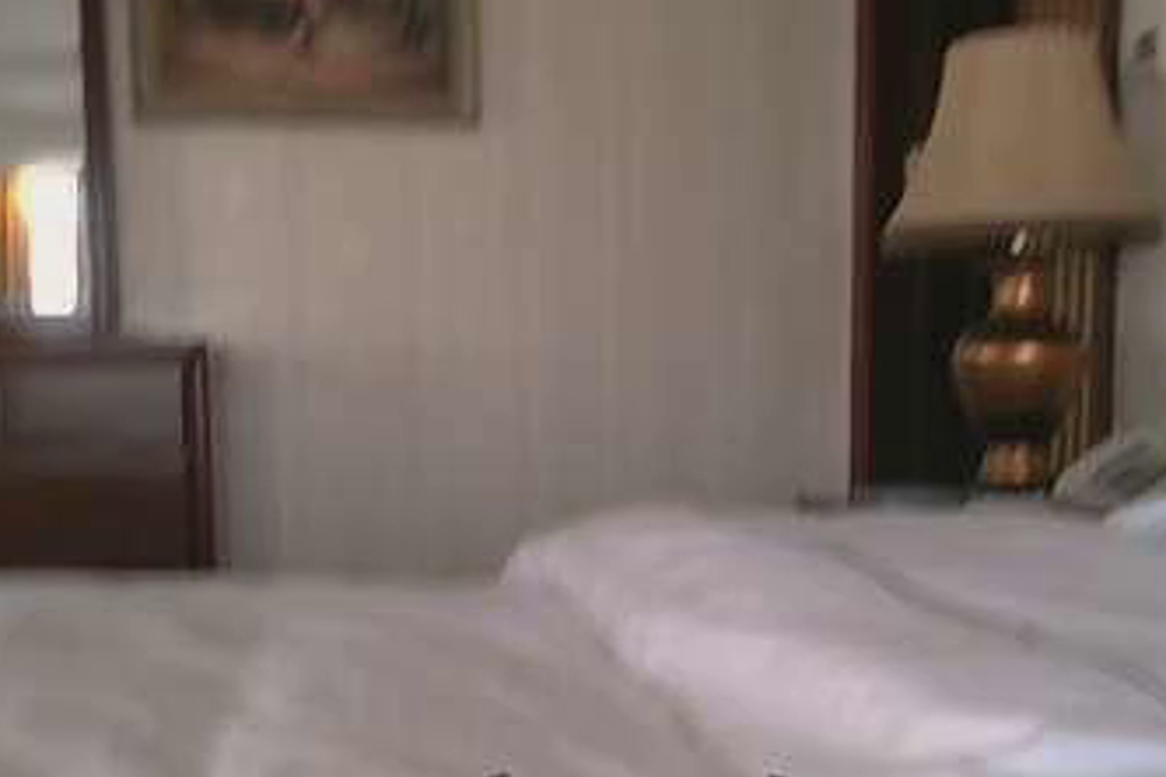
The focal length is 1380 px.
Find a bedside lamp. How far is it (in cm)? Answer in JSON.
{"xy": [1020, 169], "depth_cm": 205.5}
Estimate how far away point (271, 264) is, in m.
3.195
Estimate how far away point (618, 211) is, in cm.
334.0
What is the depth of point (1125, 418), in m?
2.303
